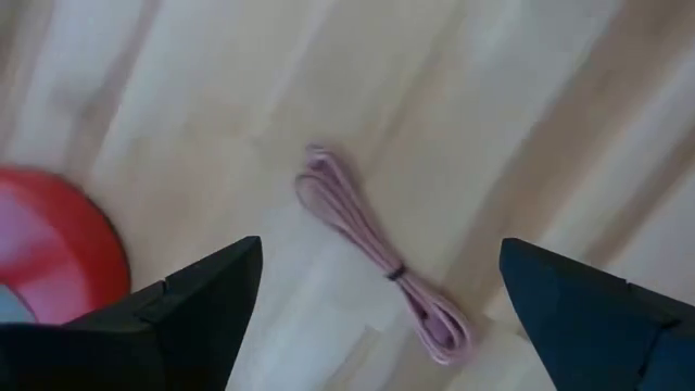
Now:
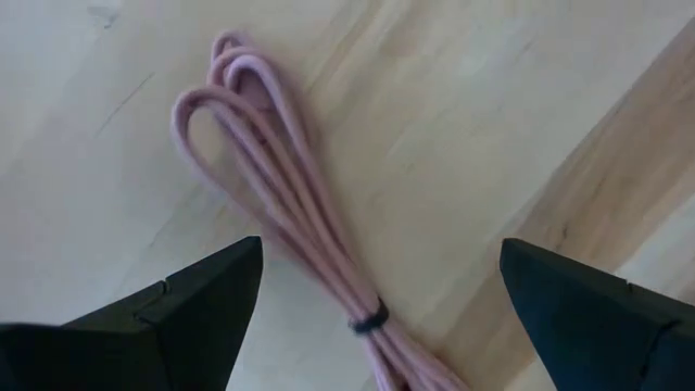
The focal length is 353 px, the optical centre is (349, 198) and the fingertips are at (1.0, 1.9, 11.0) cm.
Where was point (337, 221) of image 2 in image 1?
[373, 225]
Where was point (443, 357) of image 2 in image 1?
[444, 294]
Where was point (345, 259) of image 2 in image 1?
[381, 244]
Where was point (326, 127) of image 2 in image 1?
[363, 177]
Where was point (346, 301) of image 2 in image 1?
[382, 264]
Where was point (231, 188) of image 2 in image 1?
[320, 216]
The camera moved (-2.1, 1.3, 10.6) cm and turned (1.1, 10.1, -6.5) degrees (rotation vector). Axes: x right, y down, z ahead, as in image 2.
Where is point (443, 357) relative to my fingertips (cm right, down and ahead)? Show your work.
Same point in image 1: (444, 294)
Lens distortion: small
Corrected for the turn = (444, 294) rotated by (-1.1, -10.1, 6.5) degrees = (369, 305)
Disparity in x = 369 - 443 = -74 px
Pixels from centre = 369 - 349 = 20 px
Depth = (focal length · move right - pixels from centre · move ahead) / disparity = (353 · (-2.1) - 20 · 10.6) / (-74) = (-741.3 - 212) / (-74) = -953.3 / (-74) = 12.9 cm
Right of the camera = (x - centre x) · depth / focal length = (443 - 349) · 12.9 / 353 = 3.4 cm
Down from the camera = (y - centre y) · depth / focal length = (357 - 198) · 12.9 / 353 = 5.8 cm
From the fingertips = (right, down, depth) - fingertips = (3.4, 5.8, 12.9) - (1.0, 1.9, 11.0) = (2.4, 3.9, 1.9) cm
Would closing now pinch that exact spot? no
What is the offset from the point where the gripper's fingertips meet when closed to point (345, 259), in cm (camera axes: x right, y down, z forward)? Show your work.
Same point in image 1: (381, 244)
Lens distortion: small
Corrected for the turn = (381, 244) rotated by (-1.1, -10.1, 6.5) degrees = (313, 251)
Disparity in x = 313 - 345 = -32 px
Pixels from centre = 313 - 349 = -36 px
Depth = (focal length · move right - pixels from centre · move ahead) / disparity = (353 · (-2.1) - (-36) · 10.6) / (-32) = (-741.3 - (-381.6)) / (-32) = -359.7 / (-32) = 11.2 cm
Right of the camera = (x - centre x) · depth / focal length = (345 - 349) · 11.2 / 353 = -0.1 cm
Down from the camera = (y - centre y) · depth / focal length = (259 - 198) · 11.2 / 353 = 1.9 cm
From the fingertips = (right, down, depth) - fingertips = (-0.1, 1.9, 11.2) - (1.0, 1.9, 11.0) = (-1.1, 0.0, 0.2) cm
Would closing now pinch that exact spot? yes
